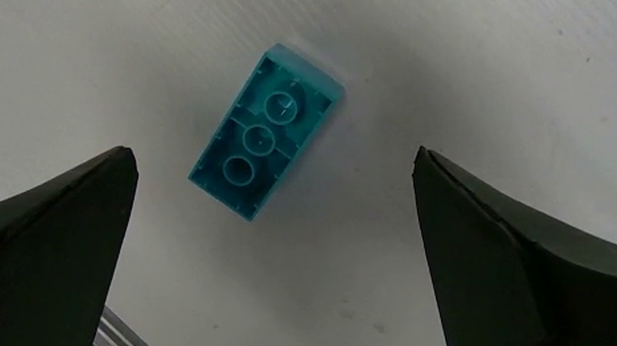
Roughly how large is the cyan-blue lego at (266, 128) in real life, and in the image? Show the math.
Real size ≈ 6.5 cm
Opposite edges: (219, 198), (310, 64)
Size in the image = sqrt((310 - 219)^2 + (198 - 64)^2) = 162 px
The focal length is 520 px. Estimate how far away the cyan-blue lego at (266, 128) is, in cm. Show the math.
Distance = focal length * real size / size in the image = 520 * 6.5 / 162 = 20.9 cm
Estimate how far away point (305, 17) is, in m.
0.20
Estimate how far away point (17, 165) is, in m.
0.26
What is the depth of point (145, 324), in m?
0.27
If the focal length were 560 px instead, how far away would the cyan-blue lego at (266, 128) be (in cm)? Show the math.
Distance = focal length * real size / size in the image = 560 * 6.5 / 162 = 22.5 cm
